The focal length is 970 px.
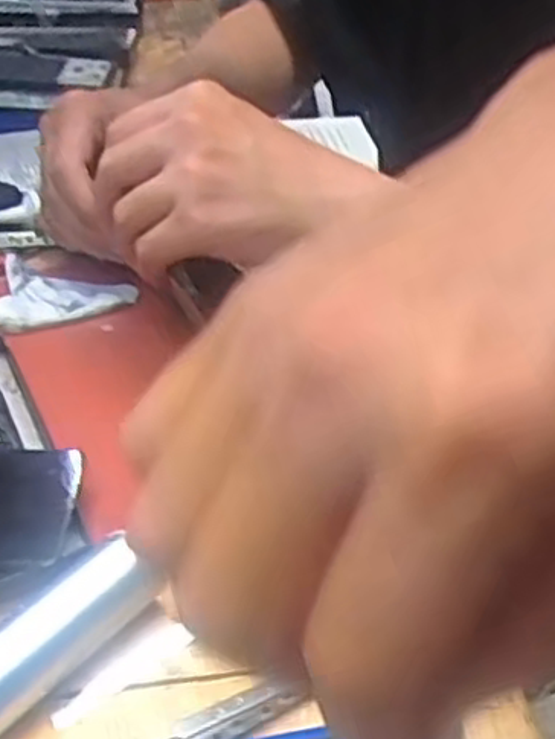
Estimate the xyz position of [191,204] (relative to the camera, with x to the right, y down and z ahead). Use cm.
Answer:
(-4.0, -7.5, 46.2)

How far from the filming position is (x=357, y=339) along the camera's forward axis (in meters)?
0.154

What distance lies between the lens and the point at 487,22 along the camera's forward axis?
0.594 m

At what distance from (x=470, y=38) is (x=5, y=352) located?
13.02 inches

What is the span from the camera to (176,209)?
1.536 feet

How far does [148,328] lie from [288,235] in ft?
0.466

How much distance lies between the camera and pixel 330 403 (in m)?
0.153

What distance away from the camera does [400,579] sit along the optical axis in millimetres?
147

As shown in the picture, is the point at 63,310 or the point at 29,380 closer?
the point at 29,380

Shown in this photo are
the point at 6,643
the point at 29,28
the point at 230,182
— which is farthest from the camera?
the point at 29,28

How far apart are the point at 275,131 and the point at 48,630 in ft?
0.832

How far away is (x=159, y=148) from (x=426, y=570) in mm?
363

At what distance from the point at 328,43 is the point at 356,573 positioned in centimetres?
67.8

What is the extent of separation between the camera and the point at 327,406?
6.04 inches

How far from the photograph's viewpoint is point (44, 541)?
413 mm

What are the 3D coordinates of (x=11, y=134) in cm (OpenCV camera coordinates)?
(-19.7, -17.1, 74.2)

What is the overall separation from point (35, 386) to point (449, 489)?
1.347 ft

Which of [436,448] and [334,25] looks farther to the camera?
[334,25]

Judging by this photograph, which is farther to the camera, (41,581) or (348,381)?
(41,581)

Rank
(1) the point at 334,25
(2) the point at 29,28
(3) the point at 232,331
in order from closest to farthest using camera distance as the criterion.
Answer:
1. (3) the point at 232,331
2. (1) the point at 334,25
3. (2) the point at 29,28

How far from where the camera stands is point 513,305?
0.500 ft

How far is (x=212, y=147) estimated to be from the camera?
1.520ft

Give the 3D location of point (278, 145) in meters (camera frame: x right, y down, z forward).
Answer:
(0.000, -0.104, 0.473)
